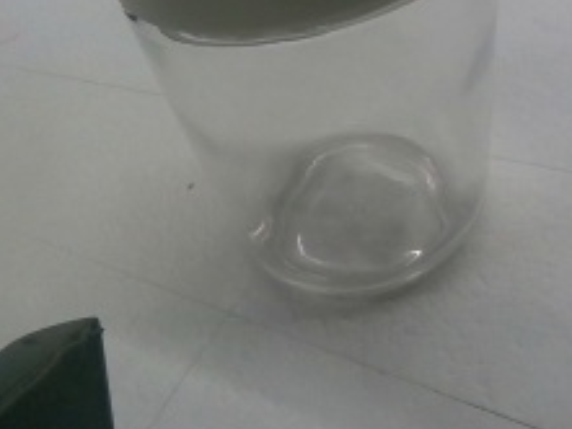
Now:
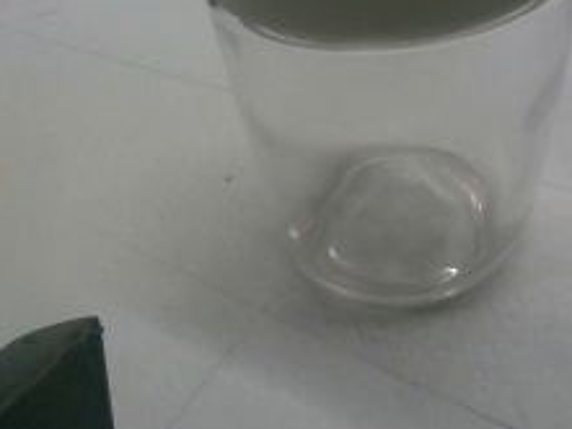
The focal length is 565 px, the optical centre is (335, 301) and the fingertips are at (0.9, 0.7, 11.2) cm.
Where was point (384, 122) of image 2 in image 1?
[327, 113]
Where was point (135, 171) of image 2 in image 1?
[99, 188]
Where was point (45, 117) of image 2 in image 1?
[9, 143]
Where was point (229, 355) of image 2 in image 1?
[198, 360]
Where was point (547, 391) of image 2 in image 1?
[513, 366]
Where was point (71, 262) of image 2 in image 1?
[40, 283]
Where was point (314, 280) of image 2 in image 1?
[277, 278]
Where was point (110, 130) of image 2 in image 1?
[72, 150]
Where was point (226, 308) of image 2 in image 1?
[193, 314]
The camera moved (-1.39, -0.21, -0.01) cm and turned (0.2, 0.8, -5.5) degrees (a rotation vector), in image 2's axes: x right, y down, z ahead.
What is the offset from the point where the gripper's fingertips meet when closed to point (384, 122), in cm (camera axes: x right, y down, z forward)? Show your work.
In image 1: (327, 113)
Lens distortion: small
With the camera's turn undone = (327, 113) rotated by (-0.2, -0.8, 5.5) degrees = (337, 115)
Parallax in x = 337 - 384 = -47 px
Pixels from centre = 337 - 335 = 2 px
Depth = (focal length * move right - pixels from centre * move ahead) / parallax = (565 * (-1.39) - 2 * (-0.01)) / (-47) = (-785.35 - (-0.02)) / (-47) = -785.33 / (-47) = 16.7 cm
Right of the camera = (x - centre x) * depth / focal length = (384 - 335) * 16.7 / 565 = 1.4 cm
Down from the camera = (y - centre y) * depth / focal length = (122 - 301) * 16.7 / 565 = -5.3 cm
Offset = (right, down, depth) - fingertips = (1.4, -5.3, 16.7) - (0.9, 0.7, 11.2) = (0.5, -6.0, 5.5) cm
Would the fingertips close on that exact spot? no
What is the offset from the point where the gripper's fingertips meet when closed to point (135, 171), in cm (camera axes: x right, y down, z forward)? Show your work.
In image 1: (99, 188)
Lens distortion: small
With the camera's turn undone = (99, 188) rotated by (-0.2, -0.8, 5.5) degrees = (102, 167)
Parallax in x = 102 - 135 = -33 px
Pixels from centre = 102 - 335 = -233 px
Depth = (focal length * move right - pixels from centre * move ahead) / parallax = (565 * (-1.39) - (-233) * (-0.01)) / (-33) = (-785.35 - 2.33) / (-33) = -787.68 / (-33) = 23.9 cm
Right of the camera = (x - centre x) * depth / focal length = (135 - 335) * 23.9 / 565 = -8.5 cm
Down from the camera = (y - centre y) * depth / focal length = (171 - 301) * 23.9 / 565 = -5.5 cm
Offset = (right, down, depth) - fingertips = (-8.5, -5.5, 23.9) - (0.9, 0.7, 11.2) = (-9.4, -6.2, 12.7) cm
Would the fingertips close on that exact spot? no
